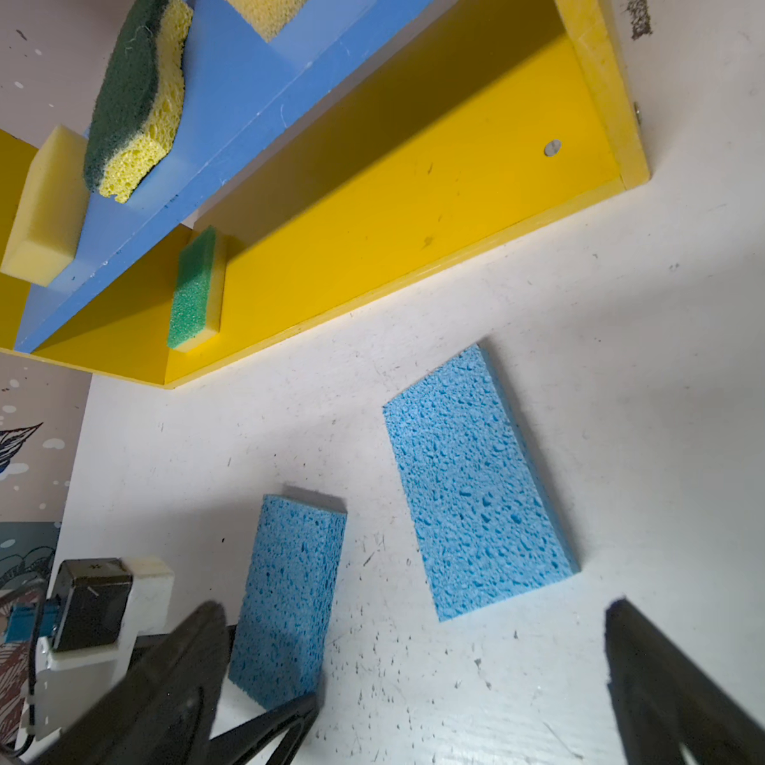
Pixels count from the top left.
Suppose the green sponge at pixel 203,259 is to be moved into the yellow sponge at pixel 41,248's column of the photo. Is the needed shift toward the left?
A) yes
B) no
A)
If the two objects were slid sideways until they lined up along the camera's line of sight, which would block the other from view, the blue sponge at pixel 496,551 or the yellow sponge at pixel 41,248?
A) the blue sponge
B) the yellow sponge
A)
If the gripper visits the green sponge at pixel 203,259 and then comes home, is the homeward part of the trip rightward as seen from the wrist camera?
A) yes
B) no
A)
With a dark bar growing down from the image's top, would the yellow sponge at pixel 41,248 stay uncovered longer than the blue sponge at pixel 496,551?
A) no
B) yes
A)
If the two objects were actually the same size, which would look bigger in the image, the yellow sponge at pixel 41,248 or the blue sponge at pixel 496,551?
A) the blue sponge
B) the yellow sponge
A)
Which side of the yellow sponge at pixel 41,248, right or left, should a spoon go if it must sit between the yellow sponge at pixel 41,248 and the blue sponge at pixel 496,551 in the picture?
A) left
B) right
B)
